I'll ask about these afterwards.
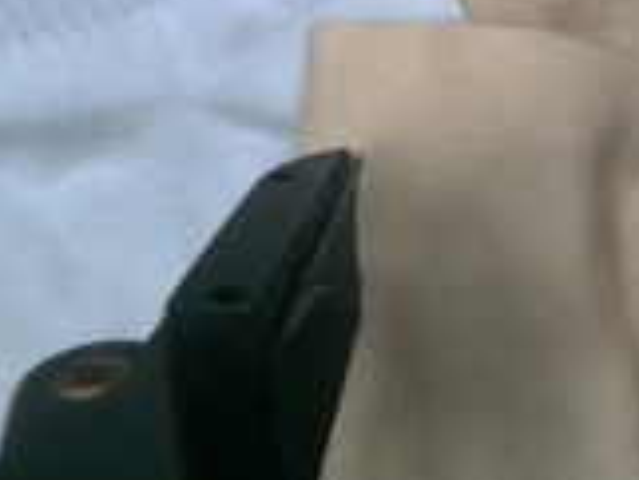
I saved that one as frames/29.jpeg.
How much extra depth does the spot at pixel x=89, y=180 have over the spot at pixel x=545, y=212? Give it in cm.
Approximately 3.7 cm.

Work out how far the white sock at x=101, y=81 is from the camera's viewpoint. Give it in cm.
Approximately 13.8 cm.

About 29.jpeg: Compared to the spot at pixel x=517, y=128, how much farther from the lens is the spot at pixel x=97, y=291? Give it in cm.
Roughly 3.7 cm.

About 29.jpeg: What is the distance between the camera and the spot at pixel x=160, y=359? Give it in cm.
Estimated at 7.1 cm.

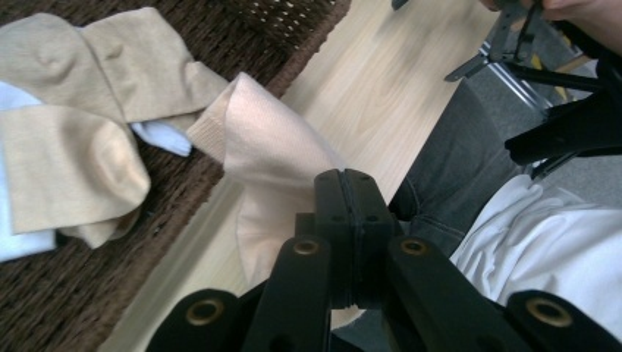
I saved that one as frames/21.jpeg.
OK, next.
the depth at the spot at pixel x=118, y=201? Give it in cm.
Roughly 21.7 cm.

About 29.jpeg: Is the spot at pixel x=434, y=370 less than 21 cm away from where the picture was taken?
yes

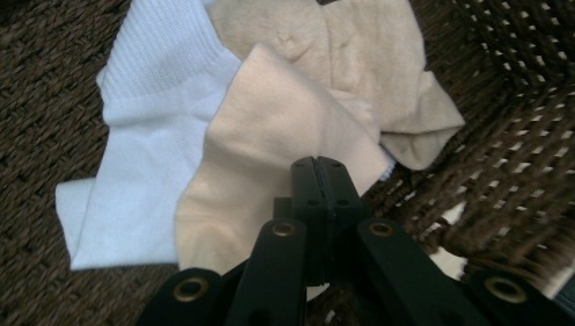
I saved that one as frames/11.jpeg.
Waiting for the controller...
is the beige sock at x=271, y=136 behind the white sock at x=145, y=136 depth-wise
no

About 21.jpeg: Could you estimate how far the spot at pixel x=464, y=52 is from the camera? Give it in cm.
I'd say 38.8 cm.

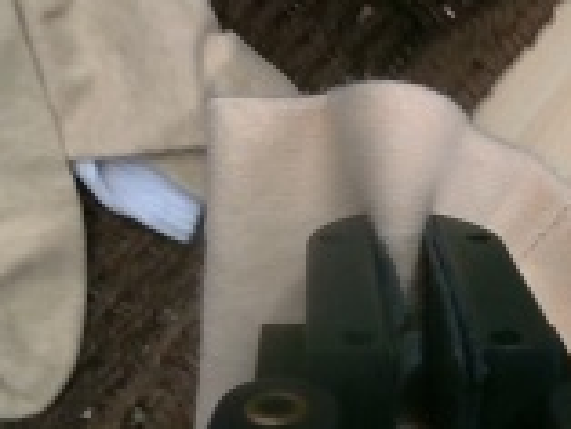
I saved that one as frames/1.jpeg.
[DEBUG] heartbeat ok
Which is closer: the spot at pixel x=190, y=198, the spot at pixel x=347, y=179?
The closer one is the spot at pixel x=347, y=179.

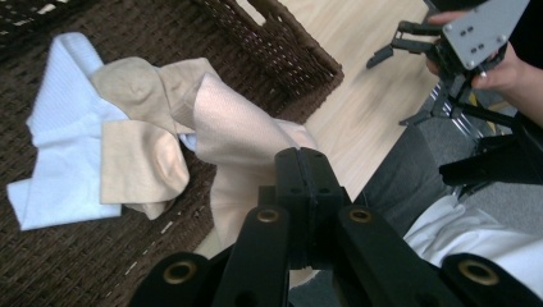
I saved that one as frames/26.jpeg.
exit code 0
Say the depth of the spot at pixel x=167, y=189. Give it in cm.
27.4 cm, roughly.

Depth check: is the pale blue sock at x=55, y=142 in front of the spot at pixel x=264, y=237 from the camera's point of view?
no

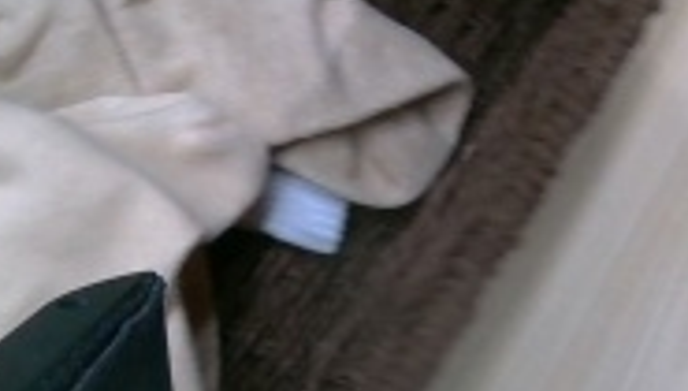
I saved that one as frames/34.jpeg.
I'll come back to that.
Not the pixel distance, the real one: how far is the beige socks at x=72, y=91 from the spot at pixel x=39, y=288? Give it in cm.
They're about 6.5 cm apart.

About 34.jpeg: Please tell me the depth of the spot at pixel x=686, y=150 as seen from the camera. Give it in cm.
It's about 27.7 cm away.

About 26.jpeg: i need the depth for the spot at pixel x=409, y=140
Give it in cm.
It's roughly 51.7 cm from the lens.

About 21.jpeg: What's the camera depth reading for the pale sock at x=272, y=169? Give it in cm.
13.2 cm.

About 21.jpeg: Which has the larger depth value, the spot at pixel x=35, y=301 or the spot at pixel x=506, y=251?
It would be the spot at pixel x=506, y=251.

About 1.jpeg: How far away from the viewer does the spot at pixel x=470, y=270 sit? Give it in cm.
Roughly 9.5 cm from the viewpoint.

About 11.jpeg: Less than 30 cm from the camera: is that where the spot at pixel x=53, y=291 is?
yes

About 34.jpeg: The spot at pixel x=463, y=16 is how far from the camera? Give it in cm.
27.3 cm, roughly.

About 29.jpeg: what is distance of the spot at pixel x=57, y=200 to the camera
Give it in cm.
Around 14.6 cm.

